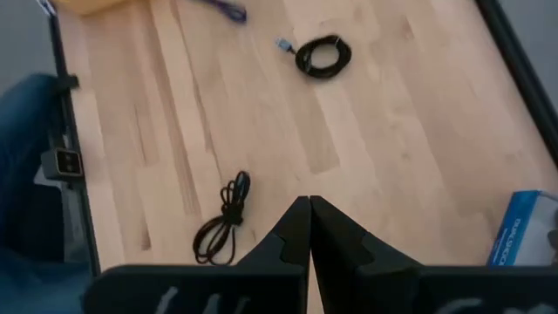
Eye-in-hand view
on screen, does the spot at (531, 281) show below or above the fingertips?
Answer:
below
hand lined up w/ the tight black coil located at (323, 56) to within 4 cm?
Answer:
no
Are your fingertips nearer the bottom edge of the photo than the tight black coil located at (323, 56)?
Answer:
yes
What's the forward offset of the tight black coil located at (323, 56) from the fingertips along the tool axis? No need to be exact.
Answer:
40 cm
